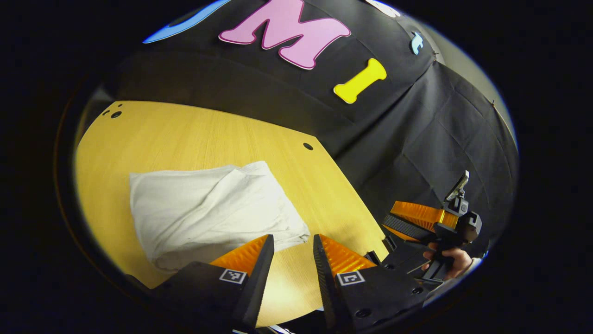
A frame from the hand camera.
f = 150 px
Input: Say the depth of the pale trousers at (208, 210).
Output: The pale trousers at (208, 210) sits about 21.4 centimeters away.
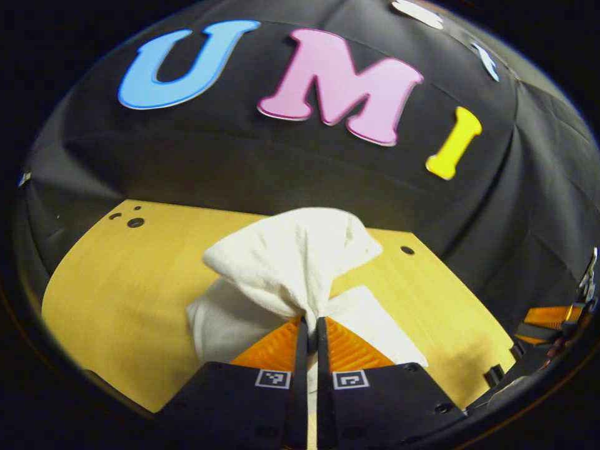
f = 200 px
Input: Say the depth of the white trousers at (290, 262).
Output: The white trousers at (290, 262) sits about 15.5 centimeters away.
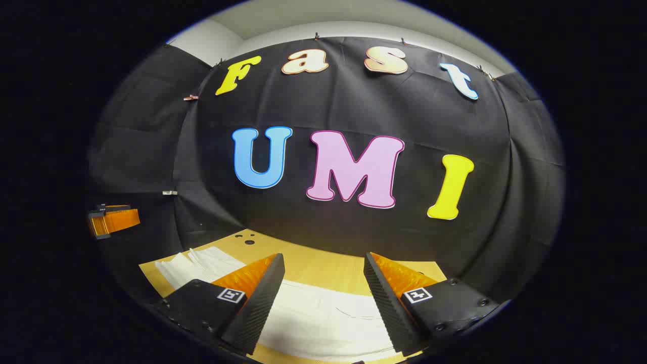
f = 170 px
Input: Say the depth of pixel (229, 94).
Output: Pixel (229, 94) sits about 64.4 centimeters away.
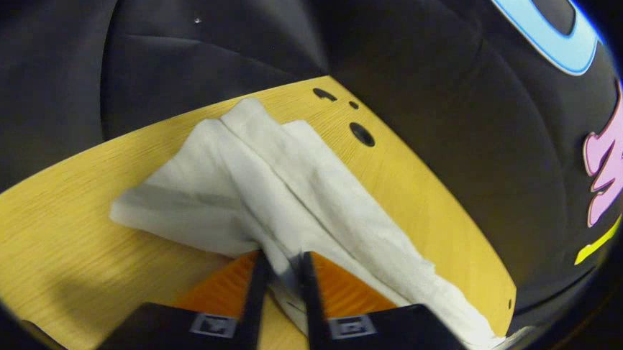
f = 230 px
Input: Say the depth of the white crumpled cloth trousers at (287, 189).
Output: The white crumpled cloth trousers at (287, 189) sits about 16.8 centimeters away.
